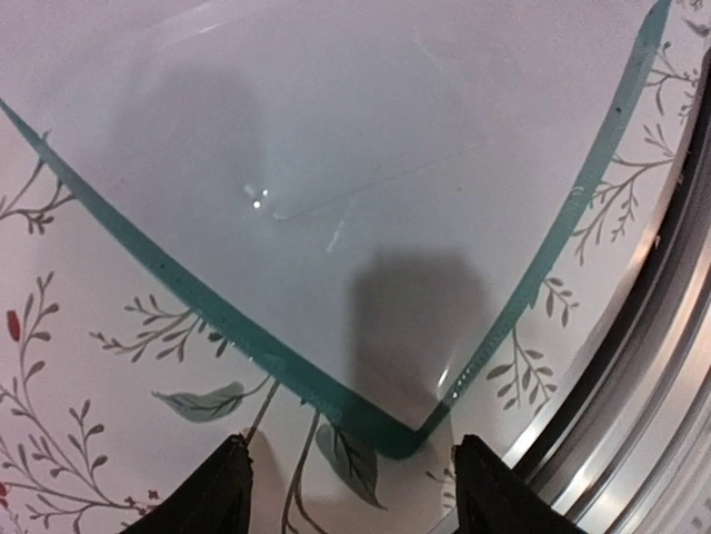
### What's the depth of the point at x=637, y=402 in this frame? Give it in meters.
0.104 m.

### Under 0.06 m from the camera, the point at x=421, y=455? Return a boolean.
False

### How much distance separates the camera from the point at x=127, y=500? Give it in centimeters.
9.4 cm.

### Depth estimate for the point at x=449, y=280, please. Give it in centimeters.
10.2 cm.

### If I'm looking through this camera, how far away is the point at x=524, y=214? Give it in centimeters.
10.4 cm.

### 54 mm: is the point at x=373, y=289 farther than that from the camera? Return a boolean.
True

